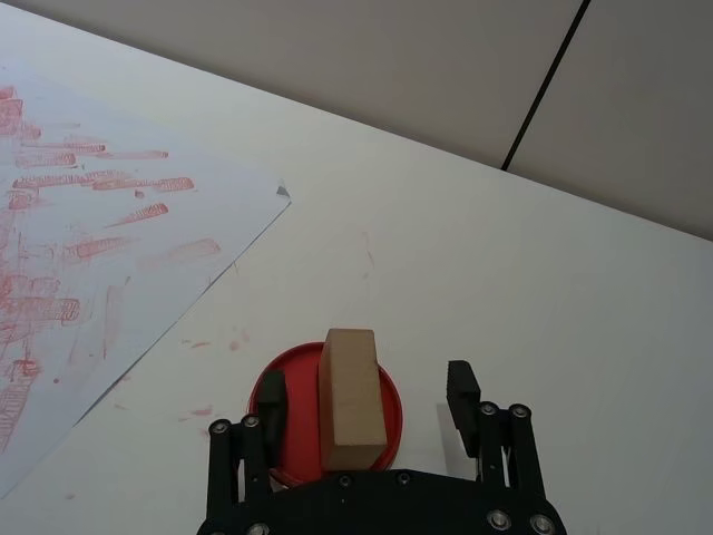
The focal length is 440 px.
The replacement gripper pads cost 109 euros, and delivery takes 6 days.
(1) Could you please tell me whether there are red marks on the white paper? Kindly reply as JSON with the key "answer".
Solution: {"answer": "yes"}
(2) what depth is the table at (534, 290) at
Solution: 0.278 m
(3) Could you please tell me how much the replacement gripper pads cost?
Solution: The replacement gripper pads cost 109 euros.
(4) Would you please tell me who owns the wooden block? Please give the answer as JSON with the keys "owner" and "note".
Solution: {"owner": null, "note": "Sorry, I can't tell who owns the block from a photo."}
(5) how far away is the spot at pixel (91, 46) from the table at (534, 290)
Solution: 0.401 m
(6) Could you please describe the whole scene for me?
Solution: A black two-fingered gripper is open over a white table, with a light wooden block resting on a round red object near its left finger. To the left lies a white sheet of paper covered in reddish marks, and a few faint smudges of the same colour are on the table. A plain greyish surface with a dark line across it can be seen beyond the table's edge.
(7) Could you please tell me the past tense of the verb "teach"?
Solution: It is "taught".
